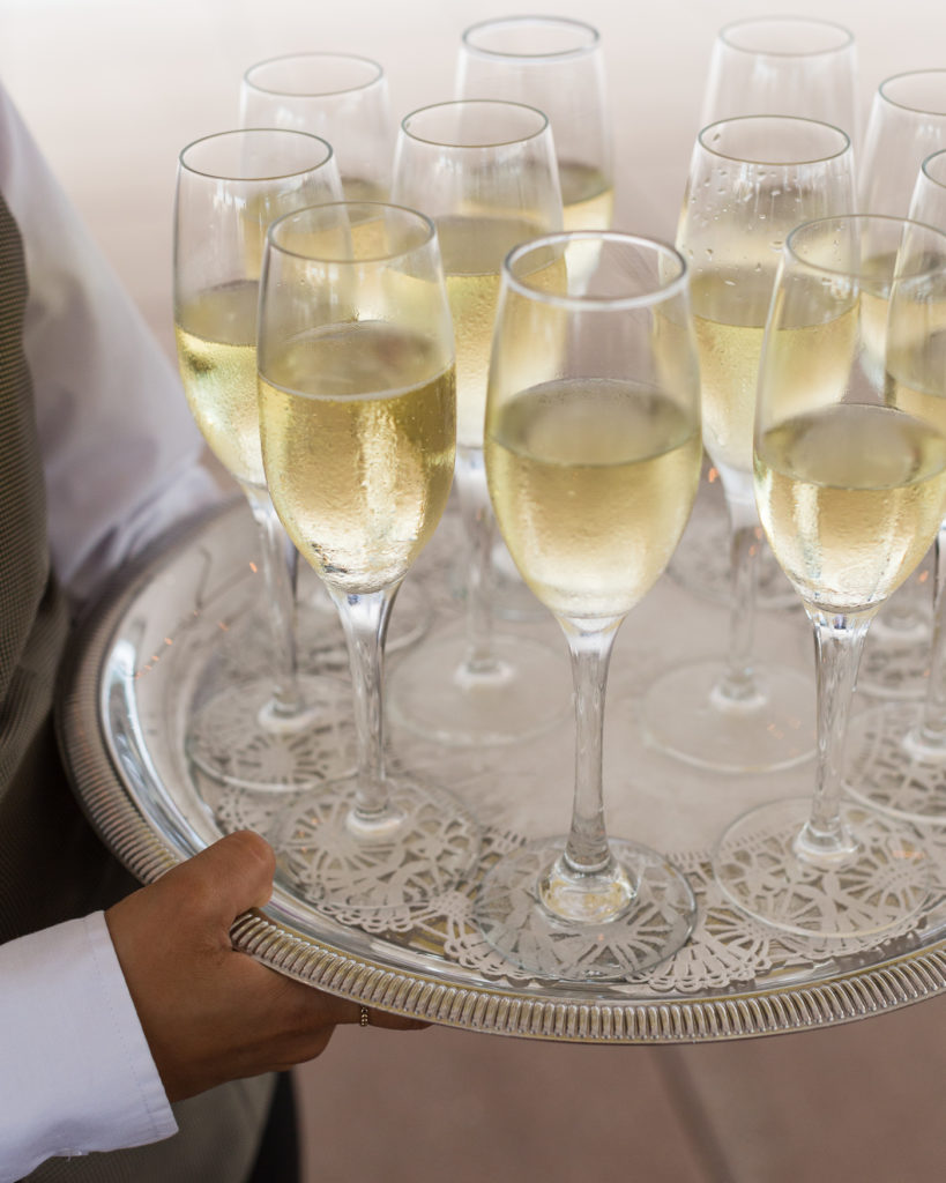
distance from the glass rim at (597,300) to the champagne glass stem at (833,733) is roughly 168 millimeters
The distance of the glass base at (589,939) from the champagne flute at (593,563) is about 123 millimeters.
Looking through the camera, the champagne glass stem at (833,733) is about 679 millimeters away.
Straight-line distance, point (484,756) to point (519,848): 53 millimeters.
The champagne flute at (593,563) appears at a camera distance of 607 millimeters.
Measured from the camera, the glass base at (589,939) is 664 millimeters away.
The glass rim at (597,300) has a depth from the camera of 585 millimeters.
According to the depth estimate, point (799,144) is 711 millimeters from the camera.
